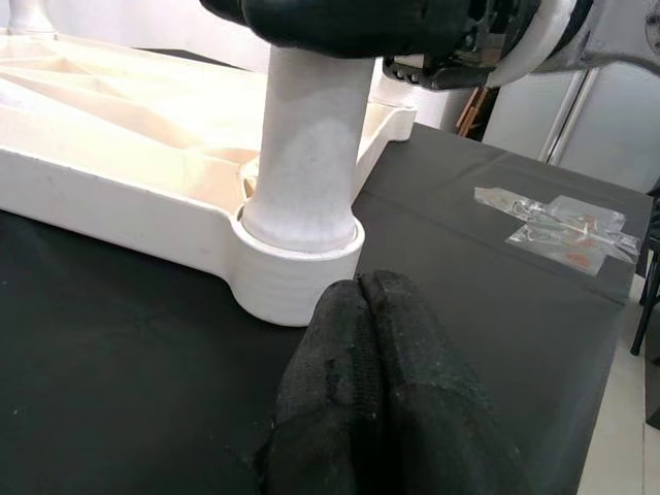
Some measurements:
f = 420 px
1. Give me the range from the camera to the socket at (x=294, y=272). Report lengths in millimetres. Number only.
180
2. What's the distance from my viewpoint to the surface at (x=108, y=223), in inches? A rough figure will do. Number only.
9
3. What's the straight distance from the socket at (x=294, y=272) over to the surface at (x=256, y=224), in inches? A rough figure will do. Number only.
1
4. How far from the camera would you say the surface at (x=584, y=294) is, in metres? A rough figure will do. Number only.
0.27
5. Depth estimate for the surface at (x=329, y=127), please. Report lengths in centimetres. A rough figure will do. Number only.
16
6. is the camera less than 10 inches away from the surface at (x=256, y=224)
Yes
